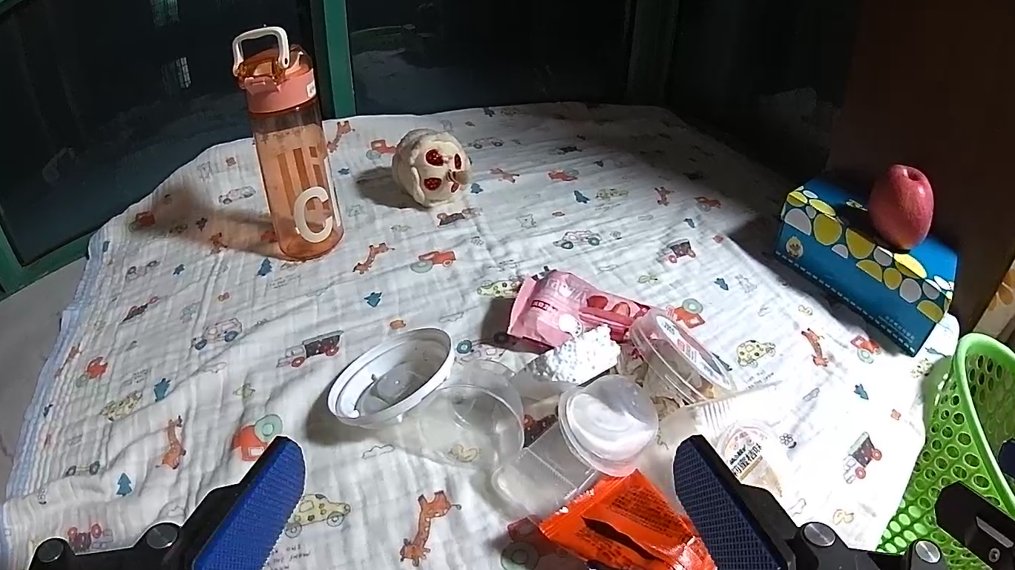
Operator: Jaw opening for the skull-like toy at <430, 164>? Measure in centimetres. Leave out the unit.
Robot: 8.3
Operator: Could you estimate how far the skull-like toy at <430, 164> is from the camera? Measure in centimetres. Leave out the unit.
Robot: 47.6
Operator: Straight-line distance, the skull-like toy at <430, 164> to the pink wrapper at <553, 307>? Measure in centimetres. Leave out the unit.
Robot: 22.7
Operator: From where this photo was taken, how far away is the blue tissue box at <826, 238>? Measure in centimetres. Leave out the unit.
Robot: 37.8
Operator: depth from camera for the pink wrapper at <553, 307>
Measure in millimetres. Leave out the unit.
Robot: 358
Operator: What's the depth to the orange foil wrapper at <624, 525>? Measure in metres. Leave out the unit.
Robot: 0.219
